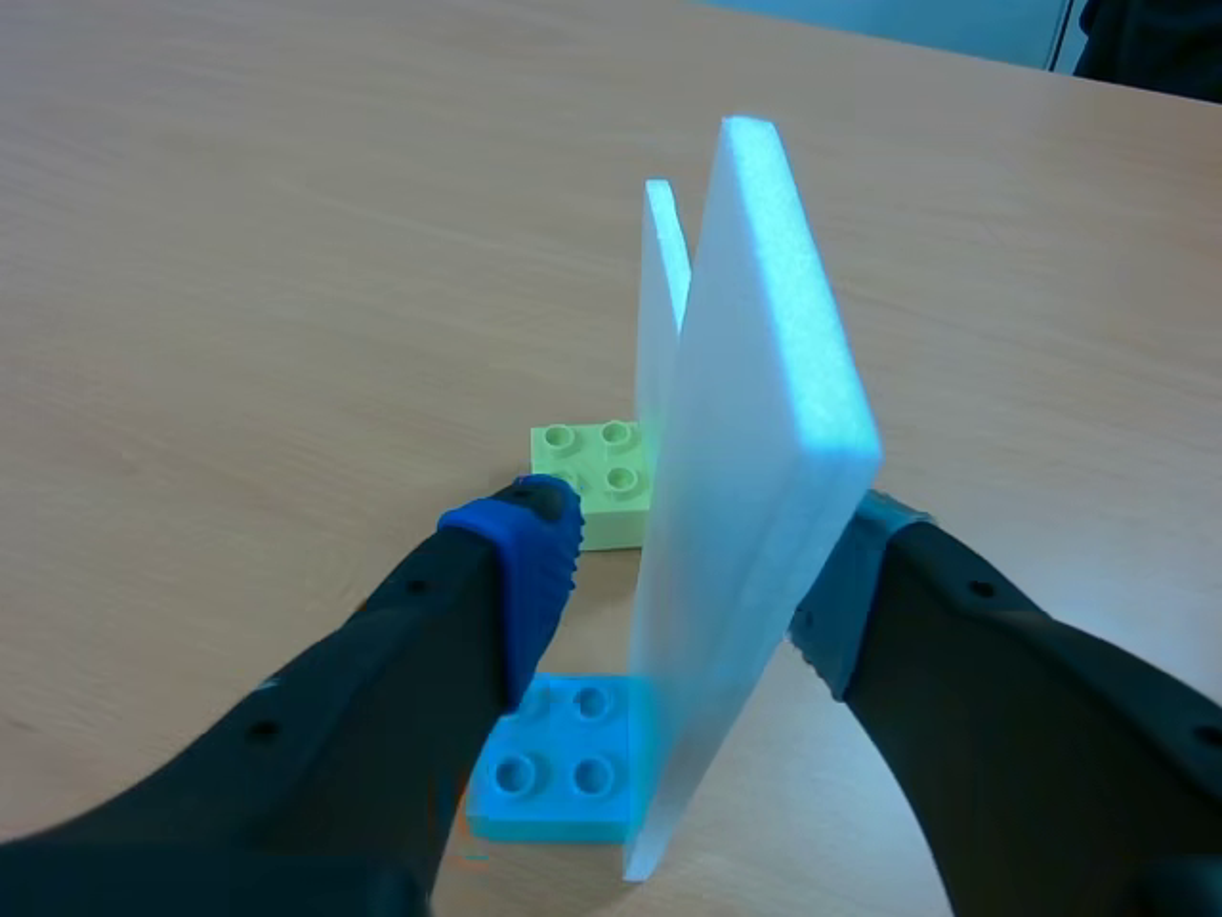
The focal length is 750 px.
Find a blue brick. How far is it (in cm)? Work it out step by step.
Location: (548, 782)
Edges: (548, 675), (548, 841)
Apparent size = 841 - 675 = 166 px
True size ≈ 3.4 cm
Depth = focal length * true size / apparent size = 750 * 3.4 / 166 = 15.4 cm
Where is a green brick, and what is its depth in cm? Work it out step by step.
Location: (600, 457)
Edges: (587, 426), (595, 548)
Apparent size = sqrt((595 - 587)^2 + (548 - 426)^2) = 122 px
True size ≈ 3.6 cm
Depth = focal length * true size / apparent size = 750 * 3.6 / 122 = 22.1 cm
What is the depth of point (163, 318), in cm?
25.1
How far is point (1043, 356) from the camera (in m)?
0.274
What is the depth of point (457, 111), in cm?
33.9
